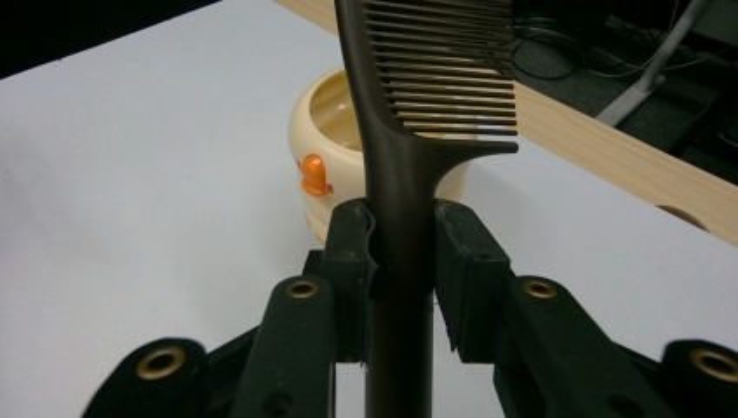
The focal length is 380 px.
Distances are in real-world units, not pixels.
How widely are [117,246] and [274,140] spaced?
0.467ft

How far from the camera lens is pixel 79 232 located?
0.270 meters

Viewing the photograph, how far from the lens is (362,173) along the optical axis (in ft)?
0.571

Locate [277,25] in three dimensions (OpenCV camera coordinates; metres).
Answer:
(-0.108, -0.218, 0.448)

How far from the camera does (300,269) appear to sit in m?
0.250

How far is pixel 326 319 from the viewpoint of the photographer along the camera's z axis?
61 mm

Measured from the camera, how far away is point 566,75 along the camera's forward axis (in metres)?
1.481

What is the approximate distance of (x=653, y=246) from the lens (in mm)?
255

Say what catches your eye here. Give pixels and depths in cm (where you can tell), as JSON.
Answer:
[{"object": "holder", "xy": [326, 145], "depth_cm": 17.9}, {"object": "comb", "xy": [409, 131]}]

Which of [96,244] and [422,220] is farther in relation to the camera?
[96,244]

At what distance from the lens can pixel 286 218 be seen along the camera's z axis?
27.5 cm

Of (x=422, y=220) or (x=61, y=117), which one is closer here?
(x=422, y=220)

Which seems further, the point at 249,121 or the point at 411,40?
the point at 249,121

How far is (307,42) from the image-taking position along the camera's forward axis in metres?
0.424

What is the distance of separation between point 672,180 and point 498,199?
16.9 centimetres

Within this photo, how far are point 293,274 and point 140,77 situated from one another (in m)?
0.291

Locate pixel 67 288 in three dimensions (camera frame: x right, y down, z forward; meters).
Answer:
(-0.195, 0.052, 0.243)

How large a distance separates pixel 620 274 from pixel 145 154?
0.371m
